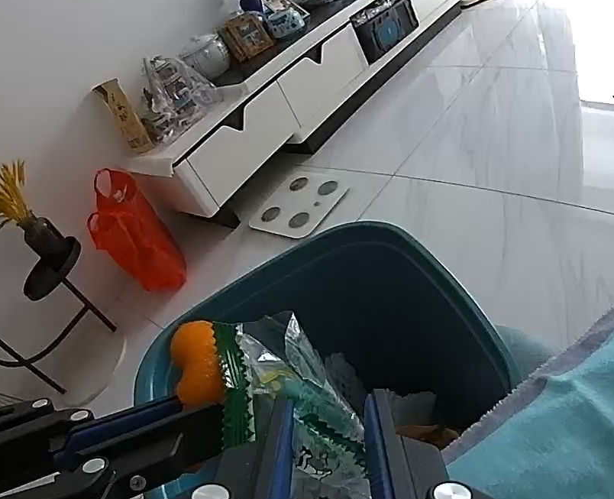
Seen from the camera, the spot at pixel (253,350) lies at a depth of 15.0 cm.
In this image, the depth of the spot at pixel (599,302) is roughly 88.5 cm.
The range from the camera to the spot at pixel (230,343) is 15.0 cm.
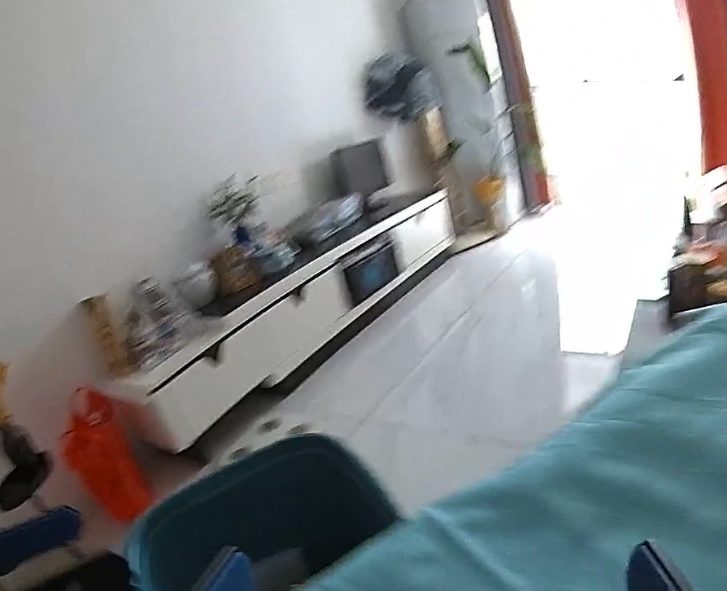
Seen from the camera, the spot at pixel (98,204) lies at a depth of 165.2 cm.
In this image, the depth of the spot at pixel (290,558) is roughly 38.5 cm.
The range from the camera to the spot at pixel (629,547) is 15.7 cm.
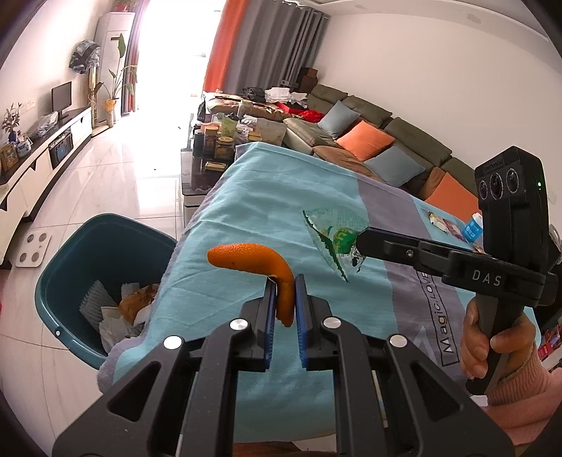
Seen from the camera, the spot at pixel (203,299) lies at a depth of 16.0 cm.
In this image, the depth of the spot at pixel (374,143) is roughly 179.5 cm.
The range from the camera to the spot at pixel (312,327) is 8.3 cm.
